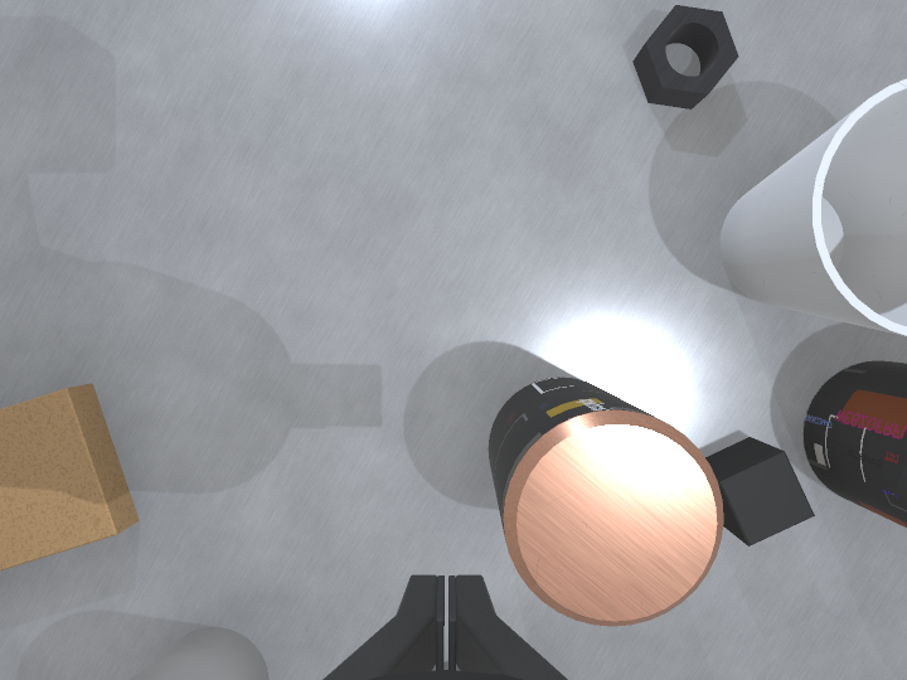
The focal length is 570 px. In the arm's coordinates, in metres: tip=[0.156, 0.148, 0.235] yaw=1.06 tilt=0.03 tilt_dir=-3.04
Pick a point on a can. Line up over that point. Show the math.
Can: at (602, 503)
Going straight down, the gripper lands at: (453, 448)
Offset right in the image: about 0.050 m
Offset up in the image: about 0.009 m (measured in the arm's xy plane; from this camera angle, the point appears below the landing spot)
Image right, in the arm's axes = (cos(yaw), sin(yaw)) = (cos(1.06), sin(1.06)) = (0.489, 0.872)
Image up, in the arm's axes = (-sin(yaw), cos(yaw)) = (-0.872, 0.489)
Move = offset right * image right + offset up * image up = 0.050 * (0.489, 0.872) + 0.009 * (-0.872, 0.489) = (0.017, 0.048) m
Target = tip + move = (0.156, 0.148) + (0.017, 0.048) = (0.173, 0.196) m
Length of the move = sqrt(0.017^2 + 0.048^2) = 0.051 m
Lined up to begin with (within 0.02 m)? 0.051 >= 0.02, so no
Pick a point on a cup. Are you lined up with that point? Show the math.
Cup: at (854, 223)
Going straight down, the gripper lands at: (453, 448)
Offset right in the image: about 0.195 m
Offset up in the image: about 0.116 m
Image right, in the arm's axes = (cos(yaw), sin(yaw)) = (cos(1.06), sin(1.06)) = (0.489, 0.872)
Image up, in the arm's axes = (-sin(yaw), cos(yaw)) = (-0.872, 0.489)
Move = offset right * image right + offset up * image up = 0.195 * (0.489, 0.872) + 0.116 * (-0.872, 0.489) = (-0.006, 0.227) m
Target = tip + move = (0.156, 0.148) + (-0.006, 0.227) = (0.150, 0.375) m
Length of the move = sqrt((-0.006)^2 + 0.227^2) = 0.227 m
Lined up (within 0.02 m)? 0.227 >= 0.02, so no
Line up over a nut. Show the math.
Nut: at (697, 37)
Going straight down, the gripper lands at: (453, 448)
Offset right in the image: about 0.117 m
Offset up in the image: about 0.207 m
Image right, in the arm's axes = (cos(yaw), sin(yaw)) = (cos(1.06), sin(1.06)) = (0.489, 0.872)
Image up, in the arm's axes = (-sin(yaw), cos(yaw)) = (-0.872, 0.489)
Move = offset right * image right + offset up * image up = 0.117 * (0.489, 0.872) + 0.207 * (-0.872, 0.489) = (-0.123, 0.203) m
Target = tip + move = (0.156, 0.148) + (-0.123, 0.203) = (0.033, 0.351) m
Length of the move = sqrt((-0.123)^2 + 0.203^2) = 0.237 m
Lined up to begin with (within 0.02 m)? 0.237 >= 0.02, so no
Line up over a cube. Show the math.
Cube: at (758, 490)
Going straight down, the gripper lands at: (453, 448)
Offset right in the image: about 0.142 m
Offset up in the image: about -0.010 m
Image right, in the arm's axes = (cos(yaw), sin(yaw)) = (cos(1.06), sin(1.06)) = (0.489, 0.872)
Image up, in the arm's axes = (-sin(yaw), cos(yaw)) = (-0.872, 0.489)
Move = offset right * image right + offset up * image up = 0.142 * (0.489, 0.872) + (-0.010) * (-0.872, 0.489) = (0.078, 0.119) m
Target = tip + move = (0.156, 0.148) + (0.078, 0.119) = (0.234, 0.267) m
Length of the move = sqrt(0.078^2 + 0.119^2) = 0.142 m
Lined up to begin with (within 0.02 m)? 0.142 >= 0.02, so no
